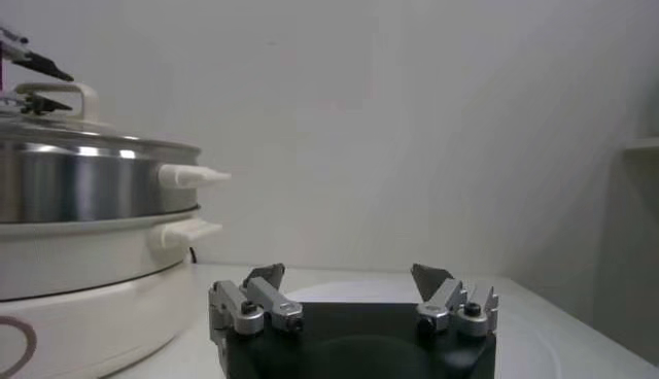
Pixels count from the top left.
What's the length of the vector from the spot at pixel <75, 208> to the spot at pixel <192, 18>, in mm?
Answer: 560mm.
Where along the depth axis is the spot at pixel <134, 351>, counting from the camera, in mm?
Answer: 310mm.
how far away is the spot at pixel <542, 30> from the camera in this shot
Give it in mm.
Answer: 622mm.
For this image, determine the depth of the spot at pixel <51, 98>. Give it in mm.
Answer: 705mm.
Distance of the spot at pixel <542, 30> relative to the spot at pixel <634, 103>, in mm?
Answer: 215mm.
How far does the spot at pixel <634, 103> lie from the point of view of this shot, in mm?
Answer: 614mm.
